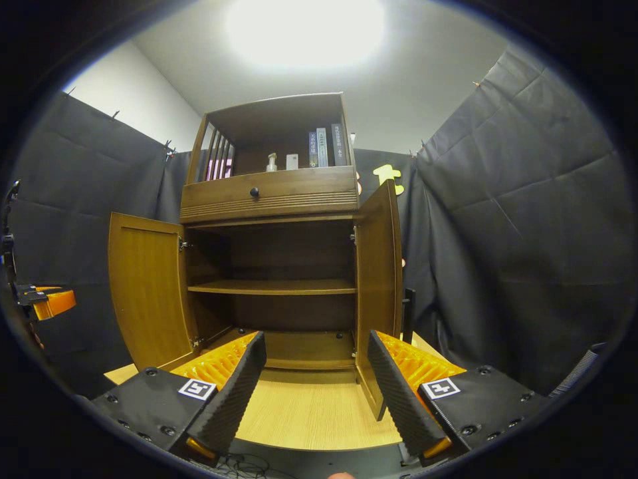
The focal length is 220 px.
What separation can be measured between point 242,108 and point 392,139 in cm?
139.5

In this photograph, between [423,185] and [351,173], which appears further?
[423,185]

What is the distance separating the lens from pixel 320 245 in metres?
0.93

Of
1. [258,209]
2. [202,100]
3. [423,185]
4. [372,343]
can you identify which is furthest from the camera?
[202,100]

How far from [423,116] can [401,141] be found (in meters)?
0.52

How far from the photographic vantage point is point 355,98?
1.59 meters

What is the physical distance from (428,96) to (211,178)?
203.0 cm

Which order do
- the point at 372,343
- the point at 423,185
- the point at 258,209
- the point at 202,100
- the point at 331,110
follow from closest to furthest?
the point at 372,343 < the point at 258,209 < the point at 331,110 < the point at 423,185 < the point at 202,100

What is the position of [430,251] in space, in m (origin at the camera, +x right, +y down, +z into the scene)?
(0.716, 0.085, 1.232)

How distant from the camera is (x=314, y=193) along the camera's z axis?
0.58 meters

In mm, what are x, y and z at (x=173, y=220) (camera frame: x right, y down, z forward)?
(-917, -142, 1117)

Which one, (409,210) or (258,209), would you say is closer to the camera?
(258,209)

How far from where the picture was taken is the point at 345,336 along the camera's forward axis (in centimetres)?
83.2

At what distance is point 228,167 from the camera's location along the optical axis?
0.96 m

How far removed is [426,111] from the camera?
1571mm

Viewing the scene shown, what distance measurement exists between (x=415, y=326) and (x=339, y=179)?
1.19 m

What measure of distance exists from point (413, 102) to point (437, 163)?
3.453 ft

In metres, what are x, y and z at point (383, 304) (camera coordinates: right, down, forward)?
(0.106, 0.121, 0.327)

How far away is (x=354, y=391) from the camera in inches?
20.19

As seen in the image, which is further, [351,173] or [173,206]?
[173,206]

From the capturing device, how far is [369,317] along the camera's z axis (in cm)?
41.5

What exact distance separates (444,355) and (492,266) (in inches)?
25.71

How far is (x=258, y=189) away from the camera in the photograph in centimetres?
59.5
